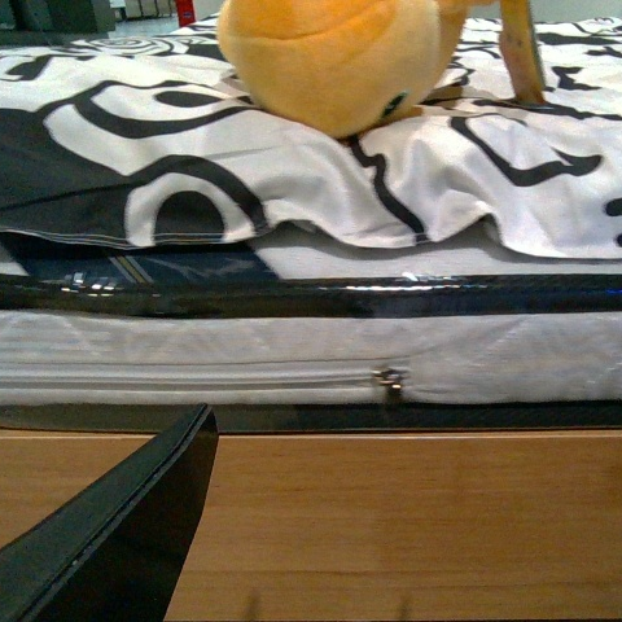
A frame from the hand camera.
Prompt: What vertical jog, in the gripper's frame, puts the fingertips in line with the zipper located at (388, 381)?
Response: 0.076 metres down

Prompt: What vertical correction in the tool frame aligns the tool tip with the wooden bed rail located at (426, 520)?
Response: 0.162 metres down

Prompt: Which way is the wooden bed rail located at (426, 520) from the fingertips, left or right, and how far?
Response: 0.020 metres to the right

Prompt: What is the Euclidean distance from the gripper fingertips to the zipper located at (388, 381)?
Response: 0.139 metres

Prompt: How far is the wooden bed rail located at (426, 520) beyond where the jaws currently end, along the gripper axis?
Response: 0.107 metres

